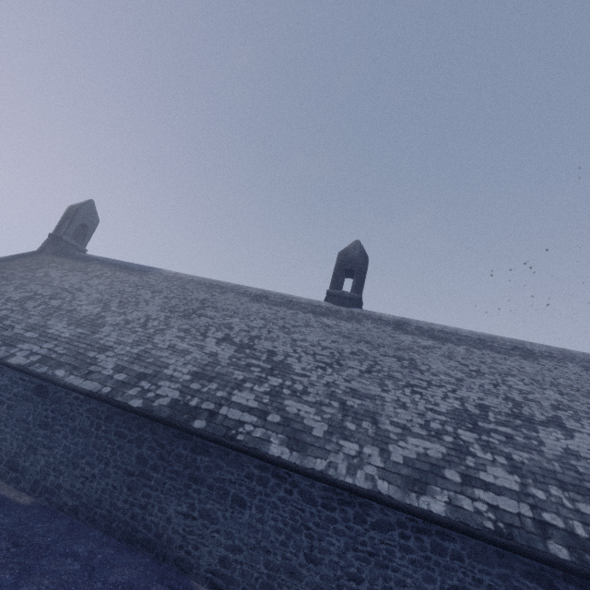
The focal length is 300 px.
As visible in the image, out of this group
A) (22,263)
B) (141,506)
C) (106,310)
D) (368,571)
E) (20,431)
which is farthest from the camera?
(22,263)

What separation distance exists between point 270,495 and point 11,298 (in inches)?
572

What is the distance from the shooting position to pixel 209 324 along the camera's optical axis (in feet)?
41.0

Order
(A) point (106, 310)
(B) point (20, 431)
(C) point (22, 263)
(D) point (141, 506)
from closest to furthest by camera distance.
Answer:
(D) point (141, 506), (B) point (20, 431), (A) point (106, 310), (C) point (22, 263)

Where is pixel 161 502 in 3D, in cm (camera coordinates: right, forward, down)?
(-327, 724, 510)

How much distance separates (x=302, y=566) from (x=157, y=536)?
11.5 feet

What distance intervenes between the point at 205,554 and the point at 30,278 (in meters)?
16.0

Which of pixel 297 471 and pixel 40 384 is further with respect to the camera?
pixel 40 384

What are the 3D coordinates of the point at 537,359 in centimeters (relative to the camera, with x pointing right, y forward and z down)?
(982, 1192, 259)

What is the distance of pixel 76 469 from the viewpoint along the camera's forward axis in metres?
7.94

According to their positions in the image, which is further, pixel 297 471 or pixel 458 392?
pixel 458 392

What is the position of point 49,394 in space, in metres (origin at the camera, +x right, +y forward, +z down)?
(-7.42, 8.91, 2.99)

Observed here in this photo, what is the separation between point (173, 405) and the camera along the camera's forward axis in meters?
8.23

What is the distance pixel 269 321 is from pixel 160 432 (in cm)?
641

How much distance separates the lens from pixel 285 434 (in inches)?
299

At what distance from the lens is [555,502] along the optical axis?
21.1 ft

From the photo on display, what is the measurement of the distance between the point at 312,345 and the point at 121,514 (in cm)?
751

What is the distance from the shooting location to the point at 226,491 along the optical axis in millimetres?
7062

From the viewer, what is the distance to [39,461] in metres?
8.21

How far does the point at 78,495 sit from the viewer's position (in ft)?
25.2

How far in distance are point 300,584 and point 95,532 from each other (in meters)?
5.12

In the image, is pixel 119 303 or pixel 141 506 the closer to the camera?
pixel 141 506

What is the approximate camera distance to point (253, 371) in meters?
9.78
